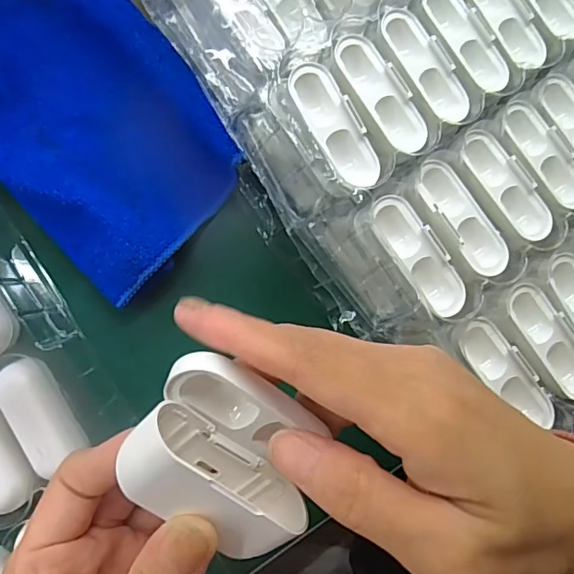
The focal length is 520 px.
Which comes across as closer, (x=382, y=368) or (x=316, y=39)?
(x=382, y=368)

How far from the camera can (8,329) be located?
258mm

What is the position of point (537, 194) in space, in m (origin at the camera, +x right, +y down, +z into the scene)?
(0.132, -0.049, 0.272)

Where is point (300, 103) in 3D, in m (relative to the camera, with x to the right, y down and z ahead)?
(0.007, -0.088, 0.247)

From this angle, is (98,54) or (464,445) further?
(98,54)

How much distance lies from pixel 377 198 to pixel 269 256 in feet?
0.300

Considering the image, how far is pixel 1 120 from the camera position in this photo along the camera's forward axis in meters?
0.271

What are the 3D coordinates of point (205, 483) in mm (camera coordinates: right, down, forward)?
(-24, 58, 151)

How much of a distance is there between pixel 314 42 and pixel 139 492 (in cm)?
22.8

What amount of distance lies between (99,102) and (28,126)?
4.0 cm

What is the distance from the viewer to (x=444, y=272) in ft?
0.837

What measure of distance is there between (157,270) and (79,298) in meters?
0.055

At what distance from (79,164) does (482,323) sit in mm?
227

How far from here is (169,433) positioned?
0.542 feet

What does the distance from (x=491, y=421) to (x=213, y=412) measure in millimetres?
88

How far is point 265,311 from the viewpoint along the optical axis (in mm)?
319

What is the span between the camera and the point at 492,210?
26.9 cm

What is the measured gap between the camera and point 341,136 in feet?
0.830

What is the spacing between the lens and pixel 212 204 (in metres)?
0.297

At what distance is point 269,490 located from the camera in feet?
0.600

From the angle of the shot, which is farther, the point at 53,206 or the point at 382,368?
the point at 53,206
